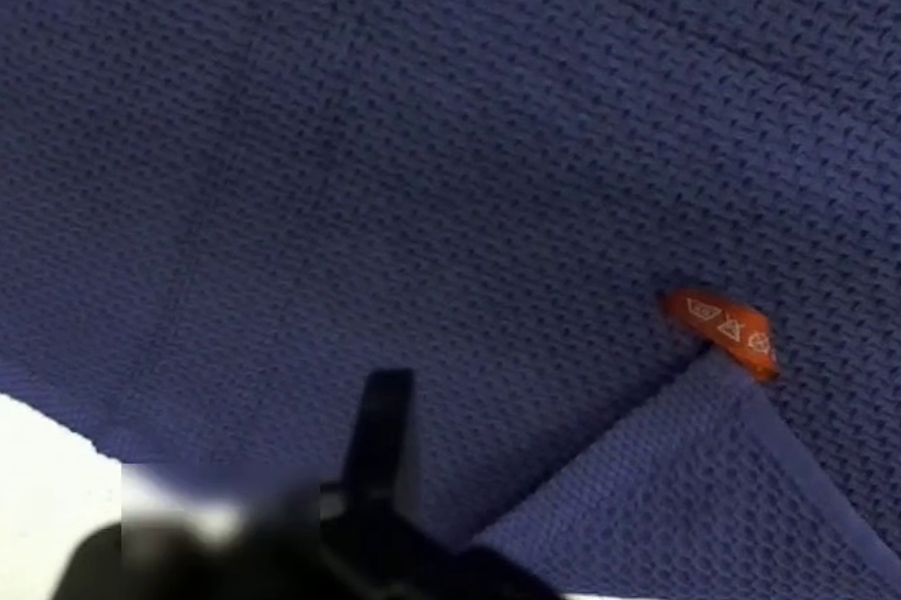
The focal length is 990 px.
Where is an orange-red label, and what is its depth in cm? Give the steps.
Position in the image: (724, 332)
Opposite edges: (675, 289), (777, 359)
Size in the image = √((777 − 675)² + (359 − 289)²) = 124 px
Actual size ≈ 3.3 cm
Depth = focal length × actual size ÷ size in the image = 990 × 3.3 ÷ 124 = 26.3 cm
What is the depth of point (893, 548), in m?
0.288
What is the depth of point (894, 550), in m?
0.288
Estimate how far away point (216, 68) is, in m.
0.267
